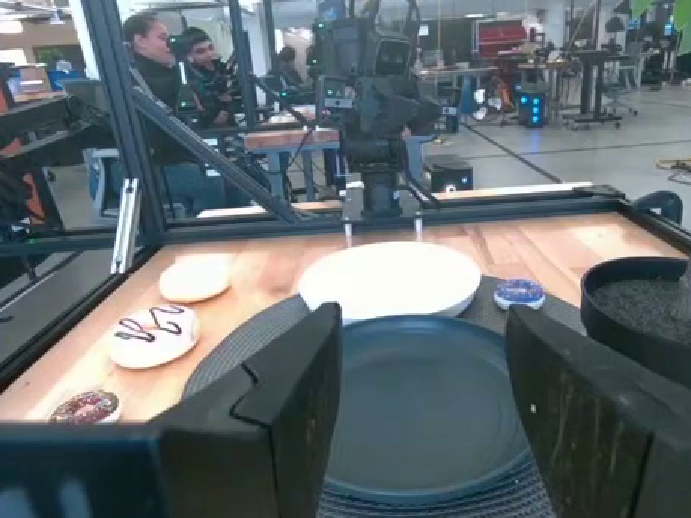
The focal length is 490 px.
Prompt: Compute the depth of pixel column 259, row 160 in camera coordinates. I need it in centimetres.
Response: 212.7 cm

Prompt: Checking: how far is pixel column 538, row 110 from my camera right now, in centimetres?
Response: 373.4 cm

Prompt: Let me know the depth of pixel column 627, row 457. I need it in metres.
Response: 0.060 m

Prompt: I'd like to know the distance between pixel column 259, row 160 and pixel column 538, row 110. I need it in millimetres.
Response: 2585 mm

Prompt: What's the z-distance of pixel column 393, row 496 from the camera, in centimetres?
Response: 25.8 cm

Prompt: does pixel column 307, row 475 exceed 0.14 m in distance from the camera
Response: no

